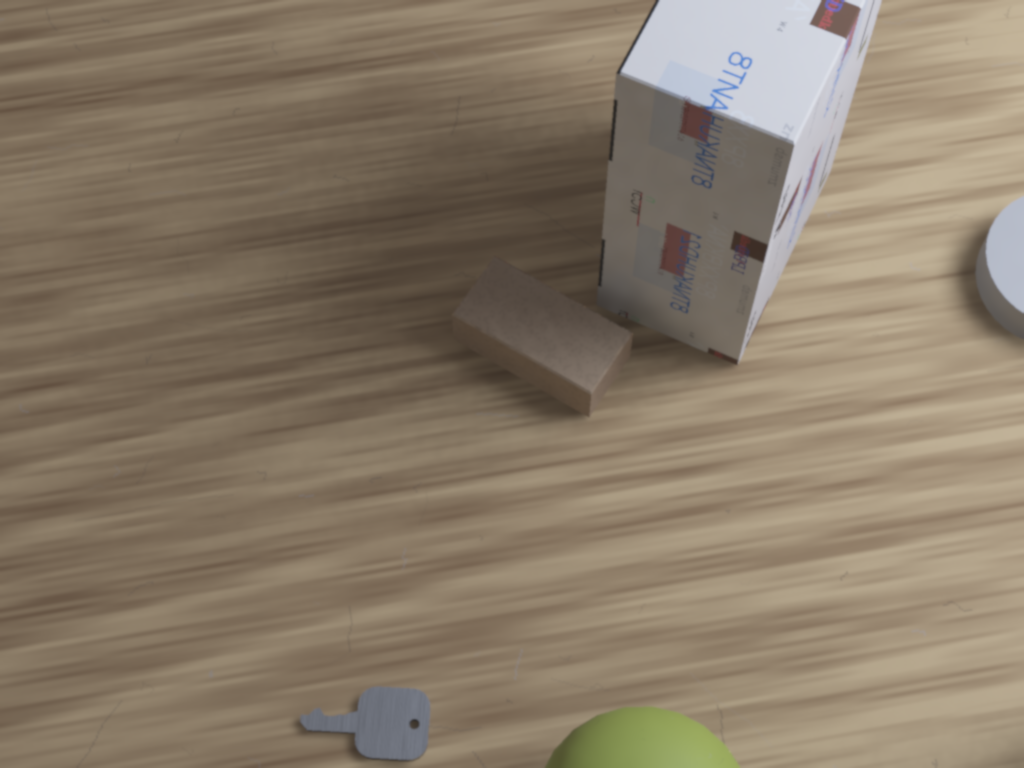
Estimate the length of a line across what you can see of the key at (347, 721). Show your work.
Real span: about 4.8 cm
Endpoints: (300, 719), (428, 726)
Span in the image = sqrt((428 - 300)^2 + (726 - 719)^2) = 128 px
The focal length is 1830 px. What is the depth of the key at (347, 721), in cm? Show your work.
Distance from the camera = focal length * real span / span in the image = 1830 * 4.8 / 128 = 68.6 cm
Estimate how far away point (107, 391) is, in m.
0.748
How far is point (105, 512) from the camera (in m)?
0.726
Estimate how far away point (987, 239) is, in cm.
75.3
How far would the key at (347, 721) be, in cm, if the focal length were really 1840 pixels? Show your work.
Distance from the camera = focal length * real span / span in the image = 1840 * 4.8 / 128 = 69.0 cm
